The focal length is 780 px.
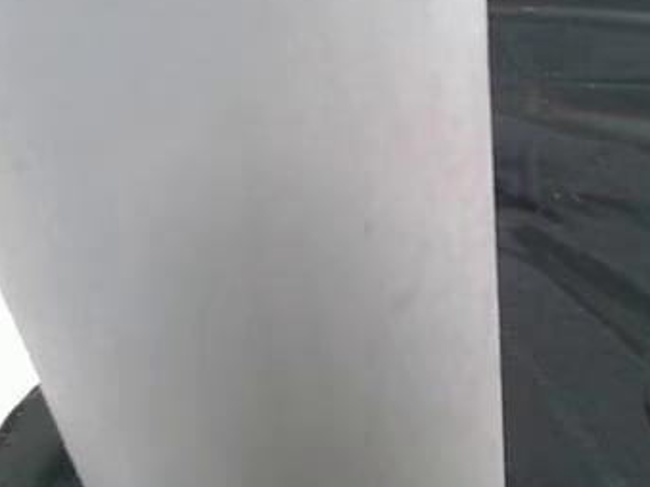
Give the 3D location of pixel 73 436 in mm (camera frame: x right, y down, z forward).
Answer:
(-19, 15, 61)

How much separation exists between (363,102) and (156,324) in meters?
0.021

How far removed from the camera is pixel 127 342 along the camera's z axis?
0.054 meters

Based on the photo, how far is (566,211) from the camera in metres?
0.346

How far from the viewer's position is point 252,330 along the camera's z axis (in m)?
0.053

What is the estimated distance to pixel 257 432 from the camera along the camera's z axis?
0.179ft

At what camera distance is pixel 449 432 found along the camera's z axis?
0.061m

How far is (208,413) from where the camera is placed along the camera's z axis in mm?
54

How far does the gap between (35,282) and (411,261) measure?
1.05 inches

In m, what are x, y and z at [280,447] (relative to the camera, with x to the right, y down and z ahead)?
(-0.003, 0.014, 0.055)

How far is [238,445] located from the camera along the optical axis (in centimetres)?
5.5

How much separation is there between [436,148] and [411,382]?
0.017 meters

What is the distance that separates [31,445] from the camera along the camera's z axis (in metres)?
0.067

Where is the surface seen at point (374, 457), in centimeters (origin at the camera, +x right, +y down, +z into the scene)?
(0.4, 1.6, 5.6)

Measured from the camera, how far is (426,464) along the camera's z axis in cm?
5.9
